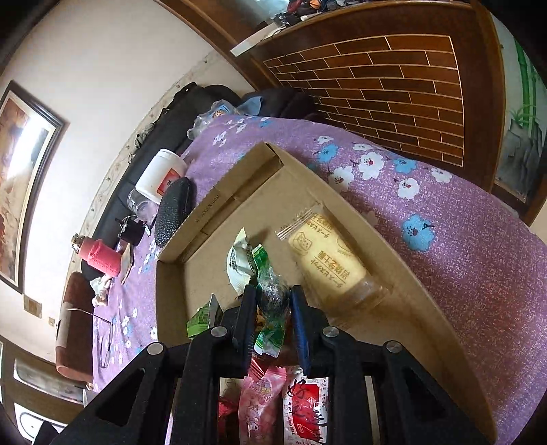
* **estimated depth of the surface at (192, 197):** 0.34 m.
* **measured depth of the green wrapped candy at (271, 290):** 0.12 m.
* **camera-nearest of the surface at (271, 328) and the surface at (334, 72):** The surface at (271, 328).
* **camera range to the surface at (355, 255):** 0.13 m.
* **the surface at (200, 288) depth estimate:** 0.22 m.
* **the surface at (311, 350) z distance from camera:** 0.07 m.
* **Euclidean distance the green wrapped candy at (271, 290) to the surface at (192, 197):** 0.27 m.
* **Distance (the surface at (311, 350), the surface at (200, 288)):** 0.18 m.
